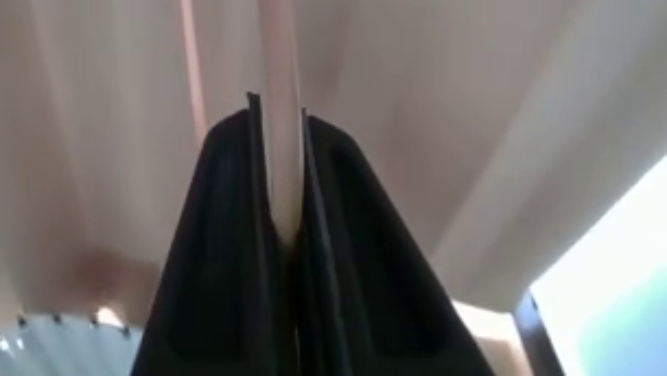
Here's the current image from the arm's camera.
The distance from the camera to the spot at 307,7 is 64 cm.
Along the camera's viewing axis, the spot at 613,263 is 103 cm out.
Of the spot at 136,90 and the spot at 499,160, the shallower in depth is the spot at 136,90.
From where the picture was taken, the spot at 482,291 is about 123 cm away.
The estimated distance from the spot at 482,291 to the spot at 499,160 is 39 cm.
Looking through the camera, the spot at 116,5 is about 56 cm away.
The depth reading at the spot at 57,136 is 68 cm.
